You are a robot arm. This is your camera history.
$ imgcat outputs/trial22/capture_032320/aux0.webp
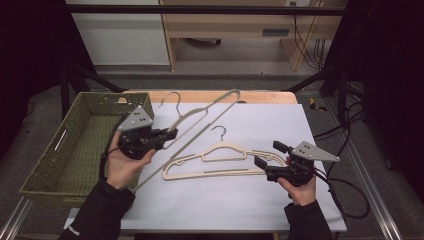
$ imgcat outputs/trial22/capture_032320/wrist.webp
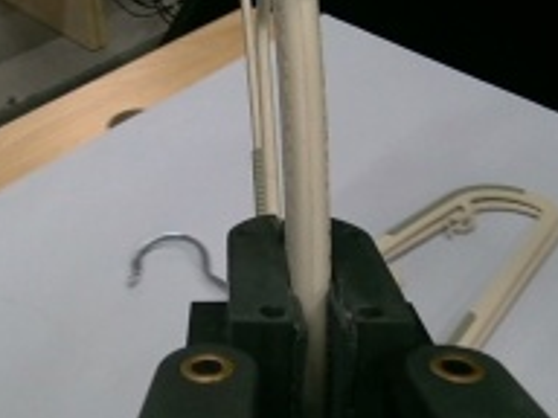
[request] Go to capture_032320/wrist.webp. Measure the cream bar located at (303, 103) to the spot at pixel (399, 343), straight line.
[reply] Around 3.3 centimeters
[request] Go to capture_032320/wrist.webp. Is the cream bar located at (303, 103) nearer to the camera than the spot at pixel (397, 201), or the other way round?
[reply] The cream bar located at (303, 103)
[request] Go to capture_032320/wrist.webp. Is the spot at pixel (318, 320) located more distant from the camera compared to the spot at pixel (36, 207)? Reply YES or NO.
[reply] NO
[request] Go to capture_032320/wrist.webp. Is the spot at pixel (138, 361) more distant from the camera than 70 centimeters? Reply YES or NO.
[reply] NO
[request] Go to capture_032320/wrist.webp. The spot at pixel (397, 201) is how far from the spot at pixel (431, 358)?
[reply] Around 40.8 centimeters
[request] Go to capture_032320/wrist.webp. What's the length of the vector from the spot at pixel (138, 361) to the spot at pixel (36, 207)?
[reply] Around 15.7 centimeters
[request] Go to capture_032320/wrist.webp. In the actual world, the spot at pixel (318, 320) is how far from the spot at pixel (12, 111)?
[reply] Around 162.9 centimeters
